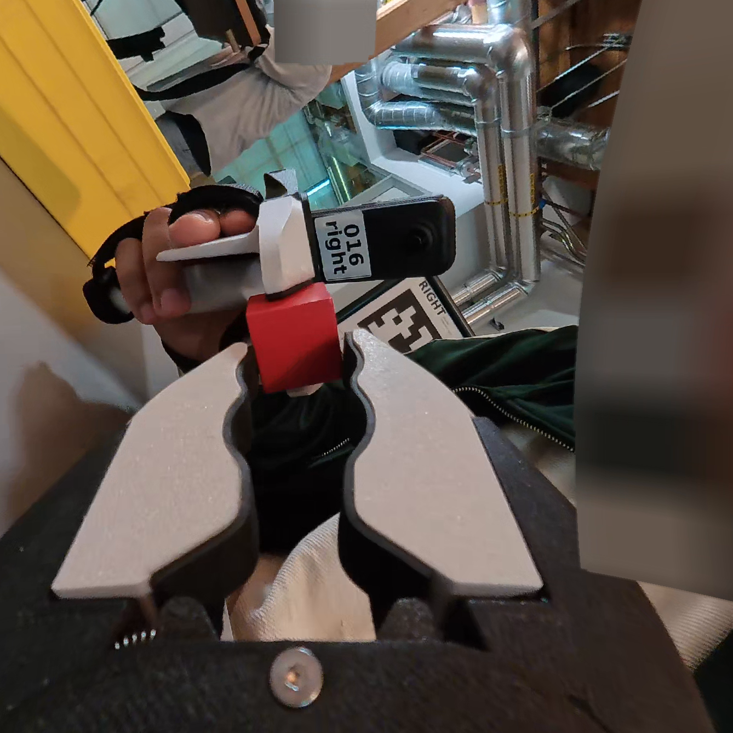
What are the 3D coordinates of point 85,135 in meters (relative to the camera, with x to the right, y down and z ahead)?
(-0.199, -0.163, 0.287)

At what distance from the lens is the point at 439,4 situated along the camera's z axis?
272.2cm

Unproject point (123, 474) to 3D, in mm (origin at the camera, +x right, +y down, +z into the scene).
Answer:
(-45, 20, 74)

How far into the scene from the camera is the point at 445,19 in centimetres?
323.7

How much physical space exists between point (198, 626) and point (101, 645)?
0.040 feet

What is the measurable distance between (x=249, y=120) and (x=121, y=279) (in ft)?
6.390

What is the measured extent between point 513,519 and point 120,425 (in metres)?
0.230

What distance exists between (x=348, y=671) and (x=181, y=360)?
22.2 cm

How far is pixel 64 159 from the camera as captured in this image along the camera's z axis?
0.952 feet

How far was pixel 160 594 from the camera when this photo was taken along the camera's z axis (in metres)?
0.059

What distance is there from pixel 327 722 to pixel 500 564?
34 millimetres

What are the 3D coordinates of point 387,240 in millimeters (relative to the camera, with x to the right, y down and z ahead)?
(9, -74, 265)

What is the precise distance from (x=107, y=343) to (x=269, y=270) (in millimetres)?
209

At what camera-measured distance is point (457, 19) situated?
10.608 feet

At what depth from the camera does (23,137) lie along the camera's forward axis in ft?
0.898

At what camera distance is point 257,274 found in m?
0.185

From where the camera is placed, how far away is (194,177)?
12.714ft

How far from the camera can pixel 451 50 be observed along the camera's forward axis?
2659mm
